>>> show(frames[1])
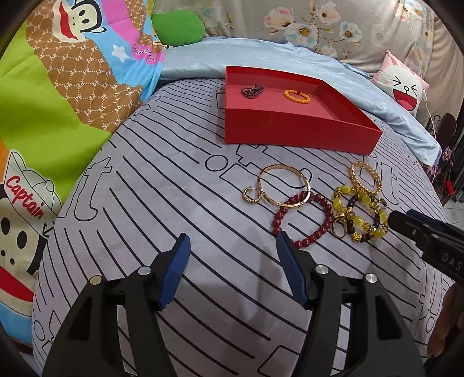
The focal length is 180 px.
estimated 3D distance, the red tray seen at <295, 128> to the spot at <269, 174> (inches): 2.8
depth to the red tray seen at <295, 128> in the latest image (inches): 7.9
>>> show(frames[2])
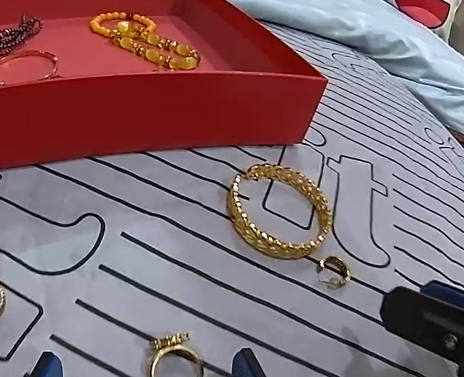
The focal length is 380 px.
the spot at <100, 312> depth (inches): 5.3
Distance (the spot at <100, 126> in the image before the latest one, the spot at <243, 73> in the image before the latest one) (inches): 12.4
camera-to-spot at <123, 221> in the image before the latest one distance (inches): 5.7
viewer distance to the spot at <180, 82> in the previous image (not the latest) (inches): 14.6
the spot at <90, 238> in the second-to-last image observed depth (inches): 5.0
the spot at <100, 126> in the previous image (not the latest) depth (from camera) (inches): 9.4
